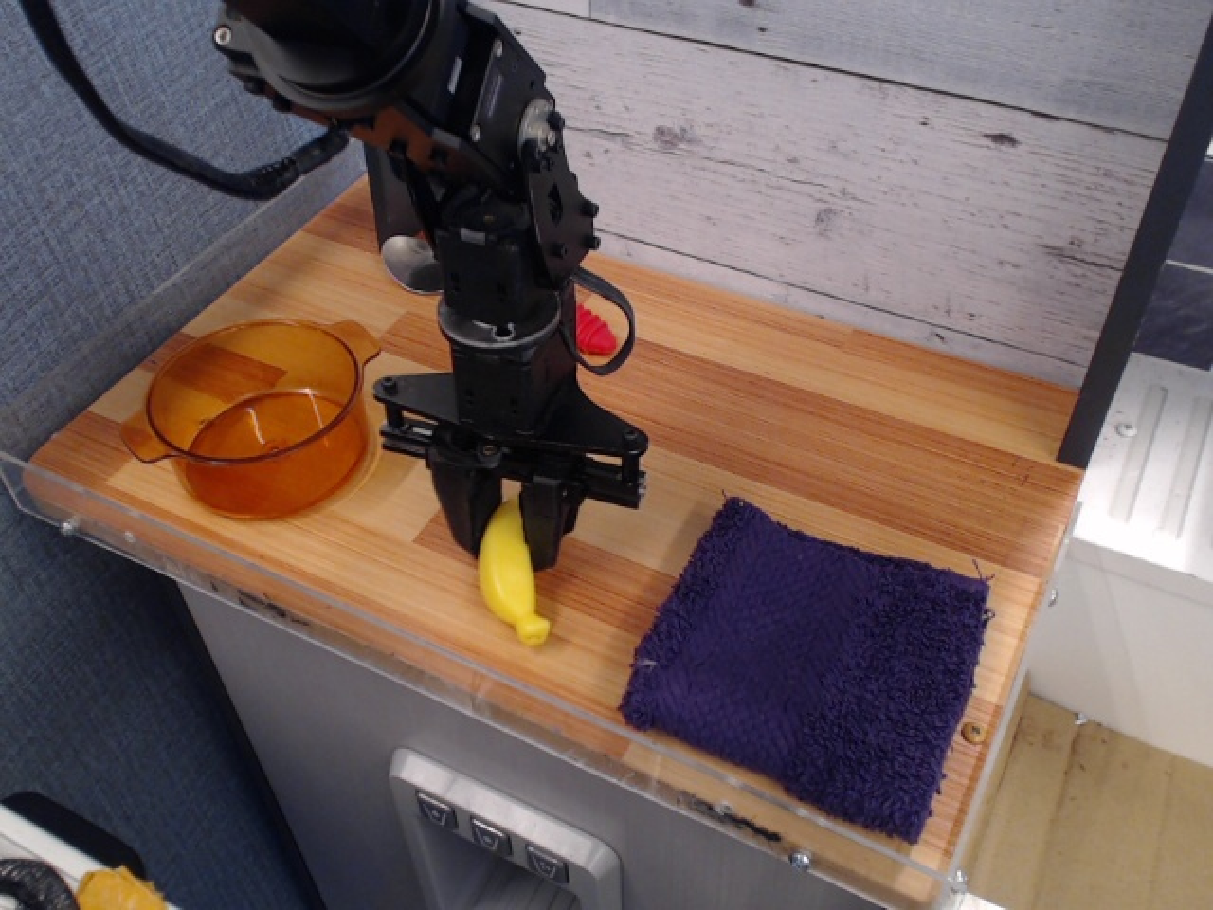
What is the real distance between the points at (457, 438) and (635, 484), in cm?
6.7
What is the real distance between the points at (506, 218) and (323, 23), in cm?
12.6
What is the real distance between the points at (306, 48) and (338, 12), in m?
0.021
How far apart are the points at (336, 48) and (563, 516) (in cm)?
20.5
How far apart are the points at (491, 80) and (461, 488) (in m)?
0.168
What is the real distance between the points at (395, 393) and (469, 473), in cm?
3.9
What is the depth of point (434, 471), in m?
0.418
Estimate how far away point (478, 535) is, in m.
0.443
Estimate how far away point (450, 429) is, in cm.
41.6
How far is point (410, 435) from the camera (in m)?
0.425
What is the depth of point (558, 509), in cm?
40.8
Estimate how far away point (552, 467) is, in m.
0.405
